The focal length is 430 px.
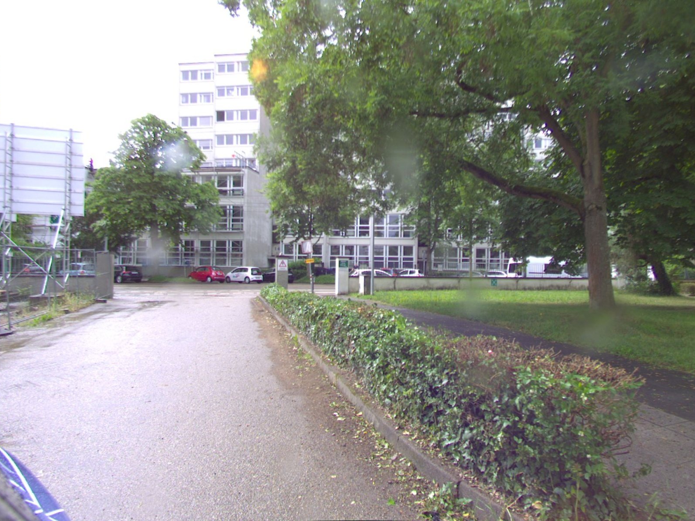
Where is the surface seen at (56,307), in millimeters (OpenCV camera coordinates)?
(-8900, 1405, 13628)

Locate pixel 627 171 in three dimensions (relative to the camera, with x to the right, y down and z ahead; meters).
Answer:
(8.90, -2.75, 13.46)

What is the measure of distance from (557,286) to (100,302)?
2350cm

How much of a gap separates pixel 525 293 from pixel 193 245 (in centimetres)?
3691

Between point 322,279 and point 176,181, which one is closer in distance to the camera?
point 176,181

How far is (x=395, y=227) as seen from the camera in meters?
57.3

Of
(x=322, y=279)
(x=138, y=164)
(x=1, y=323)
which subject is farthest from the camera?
(x=322, y=279)

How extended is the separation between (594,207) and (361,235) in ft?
147

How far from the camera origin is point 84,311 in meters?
14.3

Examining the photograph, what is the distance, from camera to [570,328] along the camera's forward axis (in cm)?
791

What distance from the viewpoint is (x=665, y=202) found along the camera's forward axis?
1199 cm

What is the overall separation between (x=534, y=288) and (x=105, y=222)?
33.6 m

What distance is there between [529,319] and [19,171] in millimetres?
19520

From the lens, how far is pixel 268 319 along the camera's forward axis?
1181 centimetres

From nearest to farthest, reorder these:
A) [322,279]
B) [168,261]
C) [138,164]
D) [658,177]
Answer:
[658,177]
[138,164]
[322,279]
[168,261]

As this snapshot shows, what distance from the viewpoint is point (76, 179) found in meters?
18.2

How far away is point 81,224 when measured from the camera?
133 ft

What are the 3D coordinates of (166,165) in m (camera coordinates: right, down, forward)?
(-14.58, -7.49, 35.57)

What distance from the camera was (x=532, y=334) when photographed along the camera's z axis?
782cm

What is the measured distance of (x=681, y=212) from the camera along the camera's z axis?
14069 mm

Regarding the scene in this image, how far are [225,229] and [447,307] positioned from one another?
38024 mm

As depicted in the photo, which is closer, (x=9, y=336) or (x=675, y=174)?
(x=9, y=336)

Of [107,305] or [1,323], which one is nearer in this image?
[1,323]
